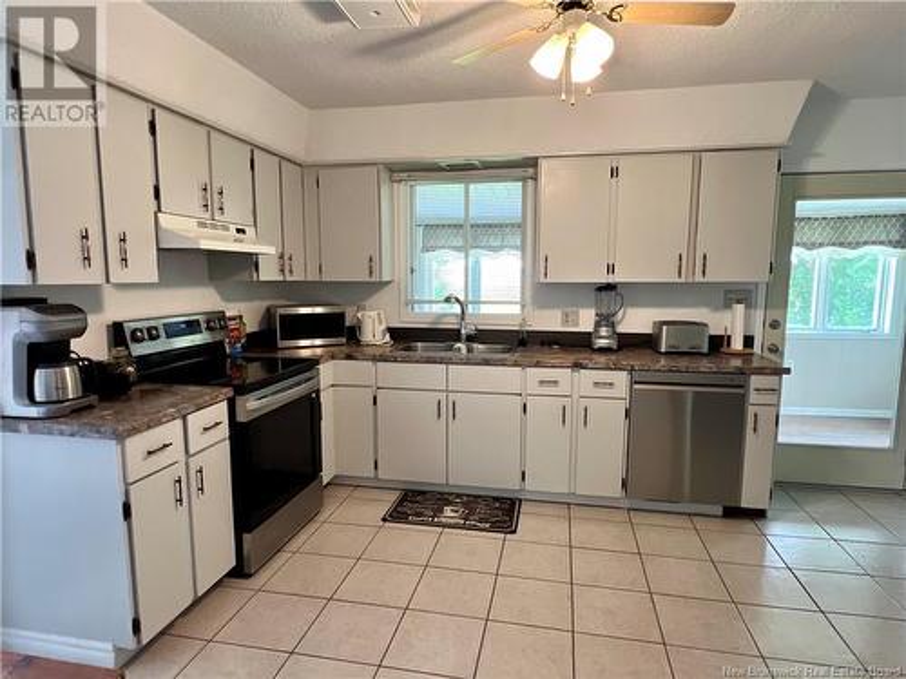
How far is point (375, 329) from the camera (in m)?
3.684
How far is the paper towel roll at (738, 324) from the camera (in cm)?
327.0
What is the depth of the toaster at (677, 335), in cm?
320.9
